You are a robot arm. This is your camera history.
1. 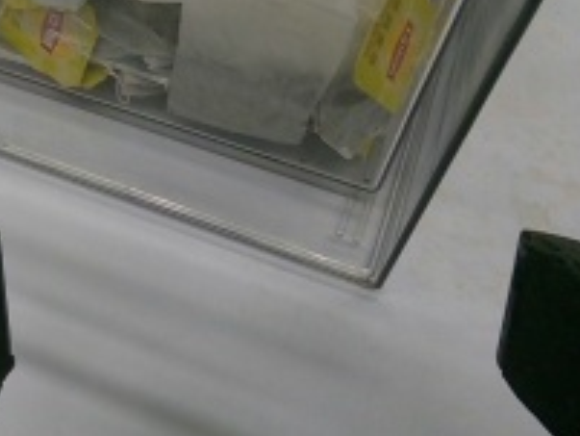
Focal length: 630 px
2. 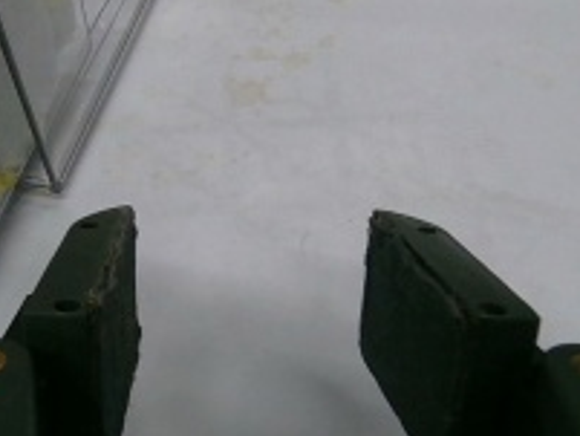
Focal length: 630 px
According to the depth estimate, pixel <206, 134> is 15.8 cm from the camera.
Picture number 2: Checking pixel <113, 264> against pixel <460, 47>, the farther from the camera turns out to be pixel <460, 47>.
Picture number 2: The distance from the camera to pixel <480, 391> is 7.5 cm.
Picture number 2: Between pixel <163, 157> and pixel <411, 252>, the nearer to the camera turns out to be pixel <411, 252>.
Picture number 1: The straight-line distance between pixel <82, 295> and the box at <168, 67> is 6.5 cm.
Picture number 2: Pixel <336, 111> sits 16.5 cm from the camera.
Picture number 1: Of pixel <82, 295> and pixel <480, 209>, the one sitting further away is pixel <480, 209>.
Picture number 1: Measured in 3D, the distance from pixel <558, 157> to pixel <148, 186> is 12.6 cm.
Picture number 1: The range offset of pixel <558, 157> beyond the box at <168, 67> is 4.0 cm.
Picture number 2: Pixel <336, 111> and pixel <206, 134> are 3.4 cm apart.
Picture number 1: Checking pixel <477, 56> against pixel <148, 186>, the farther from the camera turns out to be pixel <148, 186>.
